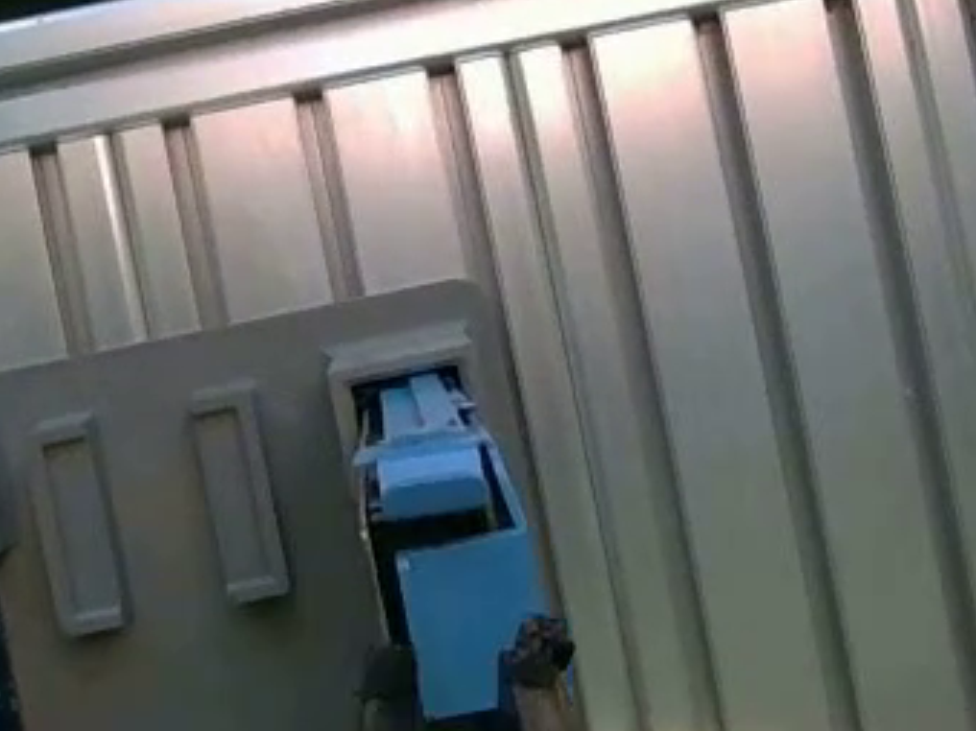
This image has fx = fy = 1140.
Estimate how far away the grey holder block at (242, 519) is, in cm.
31.0
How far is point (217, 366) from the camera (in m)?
0.324
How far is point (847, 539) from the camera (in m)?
0.333
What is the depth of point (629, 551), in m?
0.332
